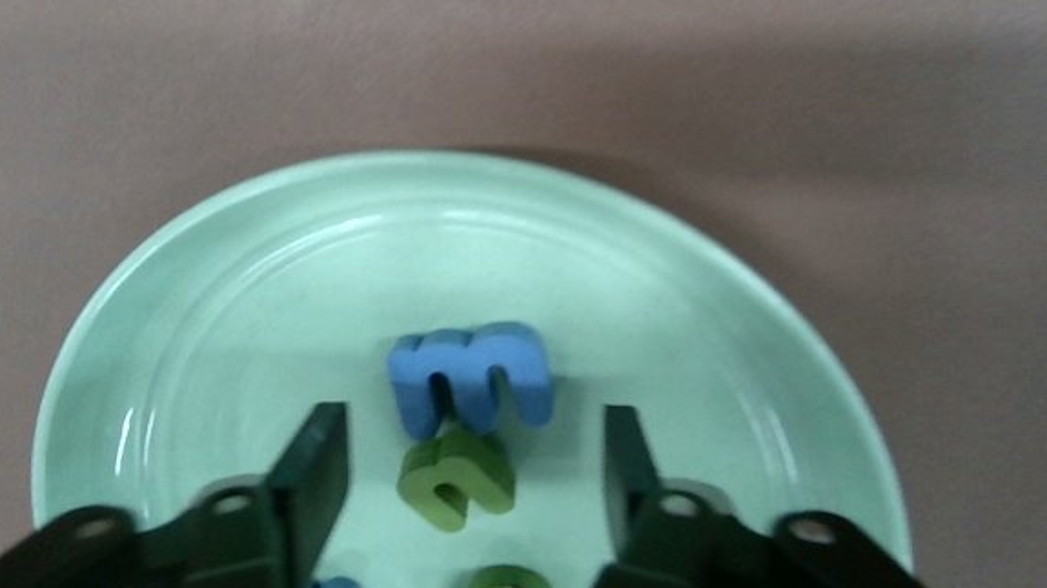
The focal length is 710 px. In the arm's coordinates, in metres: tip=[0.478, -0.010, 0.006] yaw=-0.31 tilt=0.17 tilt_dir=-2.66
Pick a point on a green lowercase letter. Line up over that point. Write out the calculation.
Green lowercase letter: at (459, 476)
Where the gripper would land: (473, 464)
Error right in the picture ≈ -0.003 m
Error up in the picture ≈ -0.002 m
Picture right, in the arm's axes = (cos(yaw), sin(yaw)) = (cos(-0.31), sin(-0.31)) = (0.952, -0.305)
Picture up, in the arm's axes = (-sin(yaw), cos(yaw)) = (0.305, 0.952)
Move = error right × picture right + error up × picture up = -0.003 × (0.952, -0.305) + (-0.002) × (0.305, 0.952) = (-0.003, -0.001) m
Target = tip + move = (0.478, -0.010) + (-0.003, -0.001) = (0.475, -0.011) m
Distance to move = √((-0.003)² + (-0.001)²) = 0.003 m
Lined up already (within 0.02 m)? 0.003 < 0.02, so yes
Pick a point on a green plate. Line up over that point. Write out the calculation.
Green plate: at (168, 301)
Where the gripper would land: (473, 464)
Error right in the picture ≈ -0.072 m
Error up in the picture ≈ 0.038 m
Picture right, in the arm's axes = (cos(yaw), sin(yaw)) = (cos(-0.31), sin(-0.31)) = (0.952, -0.305)
Picture up, in the arm's axes = (-sin(yaw), cos(yaw)) = (0.305, 0.952)
Move = error right × picture right + error up × picture up = -0.072 × (0.952, -0.305) + 0.038 × (0.305, 0.952) = (-0.057, 0.058) m
Target = tip + move = (0.478, -0.010) + (-0.057, 0.058) = (0.421, 0.048) m
Distance to move = √((-0.057)² + 0.058²) = 0.081 m
Lined up already (within 0.02 m)? 0.081 ≥ 0.02, so no
